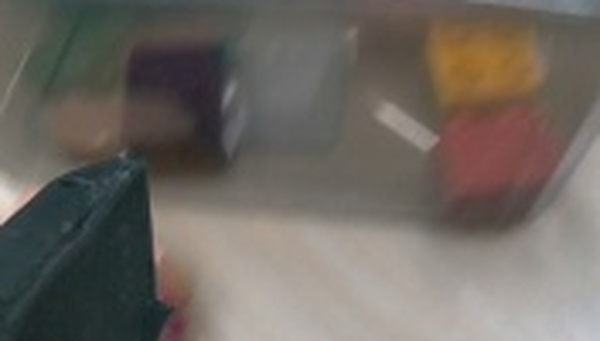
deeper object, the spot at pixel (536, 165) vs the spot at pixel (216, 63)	the spot at pixel (536, 165)
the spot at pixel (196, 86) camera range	174 millimetres
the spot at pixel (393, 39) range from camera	139 millimetres
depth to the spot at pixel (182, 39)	151 millimetres
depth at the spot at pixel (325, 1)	117 millimetres
